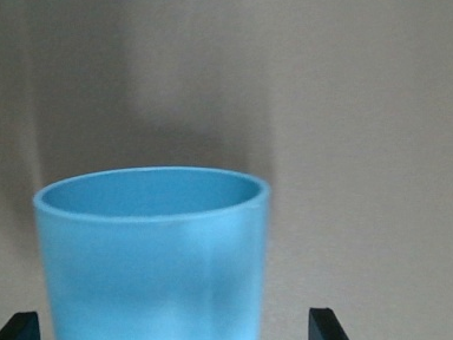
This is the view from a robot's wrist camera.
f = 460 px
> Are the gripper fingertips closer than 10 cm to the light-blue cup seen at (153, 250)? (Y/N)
Y.
